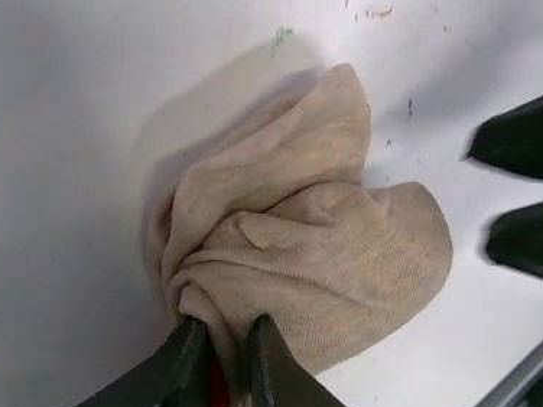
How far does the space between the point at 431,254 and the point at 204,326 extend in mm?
73

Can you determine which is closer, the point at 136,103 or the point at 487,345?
the point at 136,103

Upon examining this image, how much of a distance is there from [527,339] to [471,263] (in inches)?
4.16

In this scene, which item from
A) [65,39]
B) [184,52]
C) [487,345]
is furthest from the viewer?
[487,345]

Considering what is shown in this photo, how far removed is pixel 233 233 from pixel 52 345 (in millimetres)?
53

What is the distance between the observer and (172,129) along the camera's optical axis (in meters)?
0.147

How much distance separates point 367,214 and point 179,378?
0.082 meters

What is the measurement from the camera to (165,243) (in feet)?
0.491

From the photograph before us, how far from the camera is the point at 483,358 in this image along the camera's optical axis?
0.302 meters

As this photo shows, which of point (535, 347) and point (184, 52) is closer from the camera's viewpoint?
point (184, 52)

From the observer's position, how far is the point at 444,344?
0.269 meters

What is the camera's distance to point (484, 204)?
267mm

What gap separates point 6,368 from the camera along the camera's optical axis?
12.8 cm

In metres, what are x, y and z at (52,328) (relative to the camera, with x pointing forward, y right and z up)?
(0.134, -0.053, -0.030)

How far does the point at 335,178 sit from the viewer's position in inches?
6.72

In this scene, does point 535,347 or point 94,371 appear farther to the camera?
point 535,347

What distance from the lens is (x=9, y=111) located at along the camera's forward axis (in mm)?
120

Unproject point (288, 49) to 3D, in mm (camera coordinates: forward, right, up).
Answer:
(169, 5, 44)

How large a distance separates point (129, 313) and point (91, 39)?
69 millimetres

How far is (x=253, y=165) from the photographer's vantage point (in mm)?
149

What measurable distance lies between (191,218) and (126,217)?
0.017 m

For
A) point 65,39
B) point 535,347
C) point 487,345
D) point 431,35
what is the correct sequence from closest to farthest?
point 65,39 → point 431,35 → point 487,345 → point 535,347

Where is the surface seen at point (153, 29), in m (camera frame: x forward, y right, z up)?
(0.139, -0.028, 0.041)
